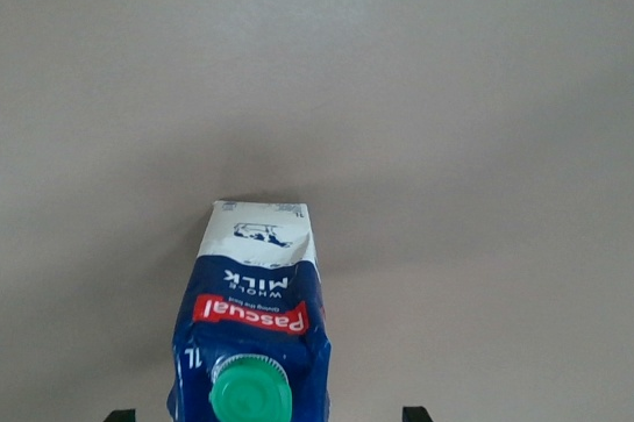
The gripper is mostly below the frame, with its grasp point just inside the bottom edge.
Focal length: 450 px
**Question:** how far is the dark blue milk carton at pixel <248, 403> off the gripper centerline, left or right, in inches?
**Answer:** left by 0.4 inches

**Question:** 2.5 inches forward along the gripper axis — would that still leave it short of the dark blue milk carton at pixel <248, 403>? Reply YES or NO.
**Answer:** NO

